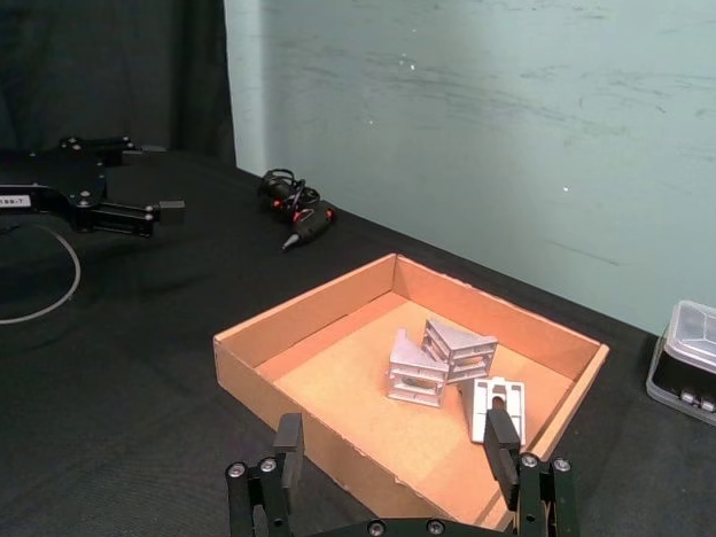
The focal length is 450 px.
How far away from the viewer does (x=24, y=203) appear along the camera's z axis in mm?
314

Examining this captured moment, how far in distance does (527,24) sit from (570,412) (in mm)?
597

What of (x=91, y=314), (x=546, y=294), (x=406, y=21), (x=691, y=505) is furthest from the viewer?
(x=406, y=21)

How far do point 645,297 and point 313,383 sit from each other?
0.568 m

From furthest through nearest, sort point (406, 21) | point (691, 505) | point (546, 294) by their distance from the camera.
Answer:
point (406, 21)
point (546, 294)
point (691, 505)

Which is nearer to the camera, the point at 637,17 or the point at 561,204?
the point at 637,17

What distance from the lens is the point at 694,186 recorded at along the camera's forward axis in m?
0.578

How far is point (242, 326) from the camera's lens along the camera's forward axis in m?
0.312

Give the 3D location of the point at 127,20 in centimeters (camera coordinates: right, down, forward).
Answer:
(-40.0, -43.2, 78.0)

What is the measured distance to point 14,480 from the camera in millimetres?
241

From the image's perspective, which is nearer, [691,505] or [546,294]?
[691,505]

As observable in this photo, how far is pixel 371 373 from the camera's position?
0.337 m

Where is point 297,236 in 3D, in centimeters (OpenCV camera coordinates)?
(-6.8, -3.6, 51.2)

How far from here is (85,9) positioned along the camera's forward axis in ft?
2.401

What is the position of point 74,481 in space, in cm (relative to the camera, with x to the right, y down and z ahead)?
(-15.4, 11.5, 24.3)

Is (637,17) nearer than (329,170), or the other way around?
(637,17)

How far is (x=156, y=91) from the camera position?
0.840m

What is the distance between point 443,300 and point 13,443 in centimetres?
32.3

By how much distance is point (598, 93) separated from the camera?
2.033ft

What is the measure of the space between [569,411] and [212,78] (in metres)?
0.957

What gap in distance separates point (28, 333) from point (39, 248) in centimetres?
15.1

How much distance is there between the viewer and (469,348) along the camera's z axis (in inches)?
12.61

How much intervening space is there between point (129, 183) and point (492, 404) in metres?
0.595
